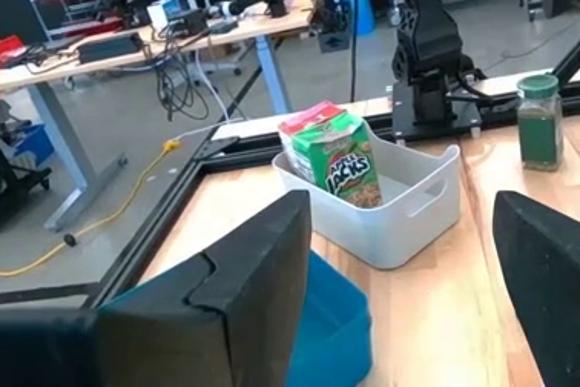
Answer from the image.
### I'm about to grab the small jar. How wide is it, in cm?
Probably around 4.7 centimeters.

### What depth would a depth sensor at the camera report for the small jar, in cm?
It's about 56.0 centimeters away.

### From the image, estimate how long the small jar really is. Measure in cm.
About 11.2 centimeters.

